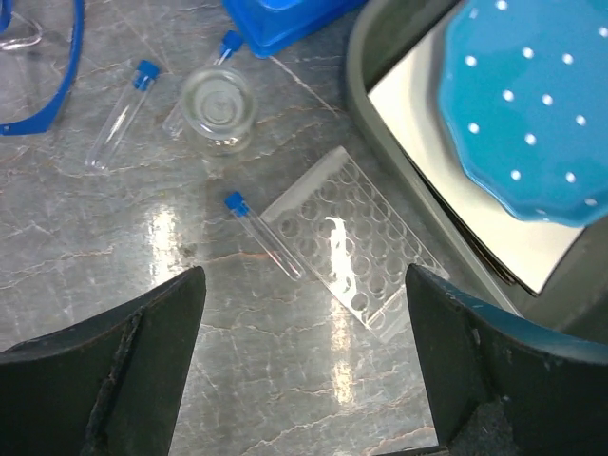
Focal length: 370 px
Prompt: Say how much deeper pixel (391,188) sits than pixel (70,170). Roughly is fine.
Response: It's 0.05 m farther away.

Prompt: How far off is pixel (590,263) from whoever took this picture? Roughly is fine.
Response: Close to 0.36 m.

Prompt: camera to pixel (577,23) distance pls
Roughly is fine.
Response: It's 0.28 m away.

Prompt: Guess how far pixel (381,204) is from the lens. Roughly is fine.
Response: I'd estimate 0.28 m.

